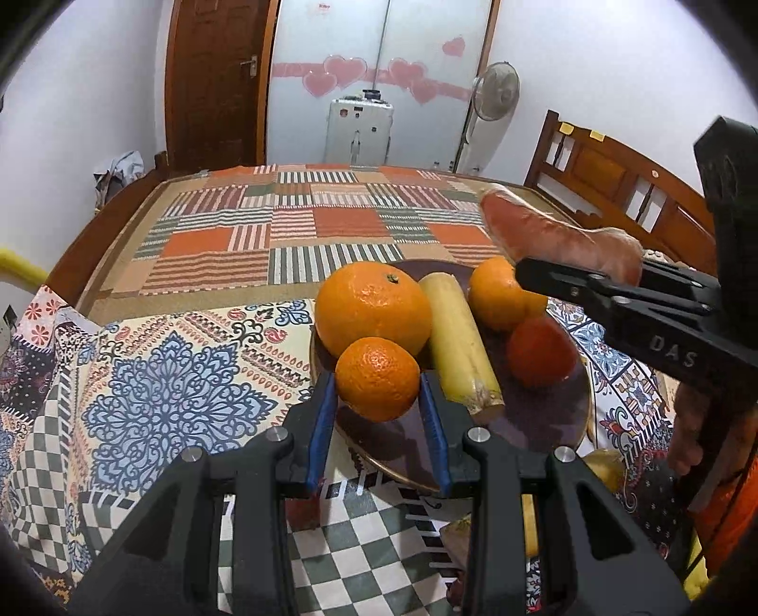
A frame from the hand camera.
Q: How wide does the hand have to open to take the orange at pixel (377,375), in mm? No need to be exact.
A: 34
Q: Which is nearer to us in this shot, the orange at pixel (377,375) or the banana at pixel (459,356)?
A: orange
